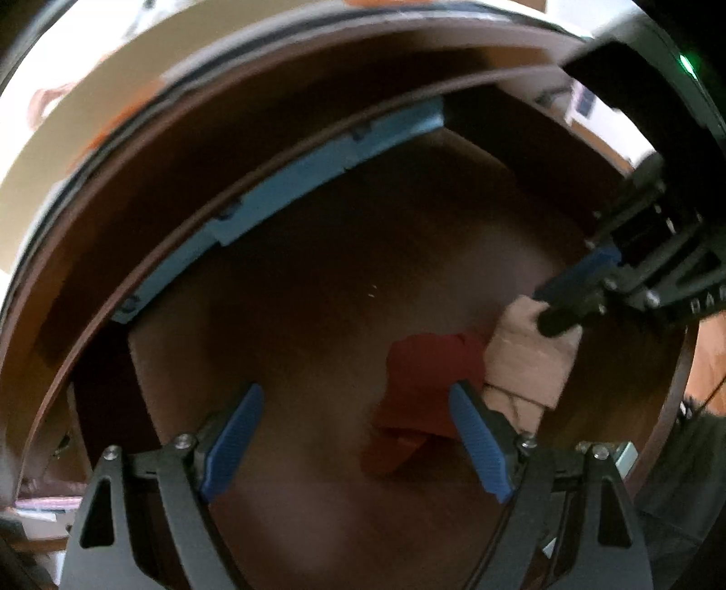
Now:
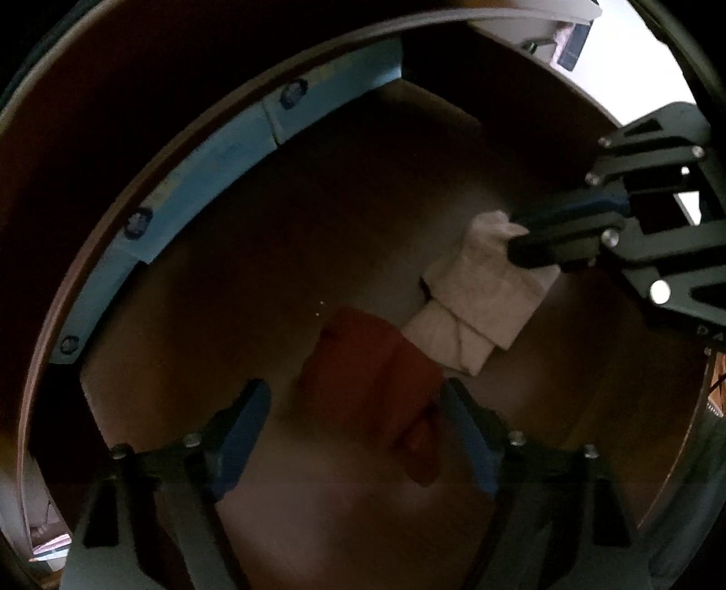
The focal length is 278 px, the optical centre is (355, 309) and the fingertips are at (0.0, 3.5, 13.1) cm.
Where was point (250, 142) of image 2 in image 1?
[324, 164]
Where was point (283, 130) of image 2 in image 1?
[351, 159]
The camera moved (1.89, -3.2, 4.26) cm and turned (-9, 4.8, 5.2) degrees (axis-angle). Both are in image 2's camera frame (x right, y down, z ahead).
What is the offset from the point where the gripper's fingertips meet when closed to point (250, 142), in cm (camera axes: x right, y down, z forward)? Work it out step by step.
In image 1: (324, 164)
Lens distortion: too large to triangulate
Estimated depth ≈ 13.4 cm
Right of the camera ≈ -6.2 cm
Down from the camera ≈ -9.9 cm
Offset = (right, down, depth) − fingertips = (-6.2, -9.9, 13.4) − (0.0, 3.5, 13.1) = (-6.2, -13.4, 0.3) cm
Between the fingers? no
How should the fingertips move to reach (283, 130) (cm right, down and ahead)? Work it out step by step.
In image 1: (351, 159)
Lens distortion: too large to triangulate
Estimated depth ≈ 14.3 cm
Right of the camera ≈ -4.5 cm
Down from the camera ≈ -11.2 cm
Offset = (right, down, depth) − fingertips = (-4.5, -11.2, 14.3) − (0.0, 3.5, 13.1) = (-4.5, -14.7, 1.2) cm
Between the fingers? no
